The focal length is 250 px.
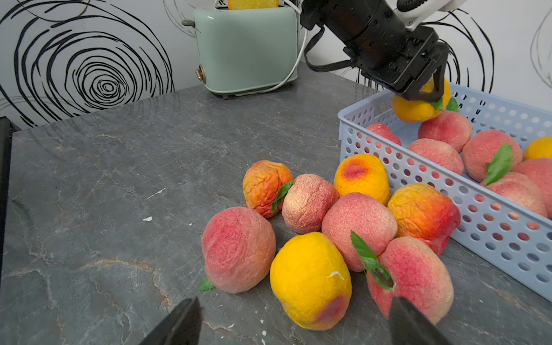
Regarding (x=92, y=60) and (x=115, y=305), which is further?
(x=92, y=60)

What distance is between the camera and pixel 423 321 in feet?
0.25

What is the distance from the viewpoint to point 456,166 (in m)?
0.30

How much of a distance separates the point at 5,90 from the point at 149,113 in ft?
0.86

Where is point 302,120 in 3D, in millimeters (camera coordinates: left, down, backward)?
(-56, -100, -510)

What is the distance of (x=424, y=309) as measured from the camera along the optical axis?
183 millimetres

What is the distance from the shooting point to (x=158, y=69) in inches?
26.17

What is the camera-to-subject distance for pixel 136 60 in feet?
2.06

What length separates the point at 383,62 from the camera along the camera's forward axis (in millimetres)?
282

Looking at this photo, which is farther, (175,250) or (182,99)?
(182,99)

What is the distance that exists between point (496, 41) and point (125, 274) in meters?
0.68

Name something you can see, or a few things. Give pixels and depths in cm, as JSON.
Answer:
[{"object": "grey table", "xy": [119, 176], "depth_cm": 39.5}, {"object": "loose peaches", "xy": [359, 228], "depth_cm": 22.2}]

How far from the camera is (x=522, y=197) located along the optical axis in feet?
0.77

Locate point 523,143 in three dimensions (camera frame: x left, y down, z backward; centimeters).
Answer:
(-39.6, -4.4, -36.8)

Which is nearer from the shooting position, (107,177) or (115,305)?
(115,305)

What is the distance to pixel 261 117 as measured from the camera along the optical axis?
521mm

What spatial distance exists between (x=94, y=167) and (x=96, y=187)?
53mm

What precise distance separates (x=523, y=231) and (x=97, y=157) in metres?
0.57
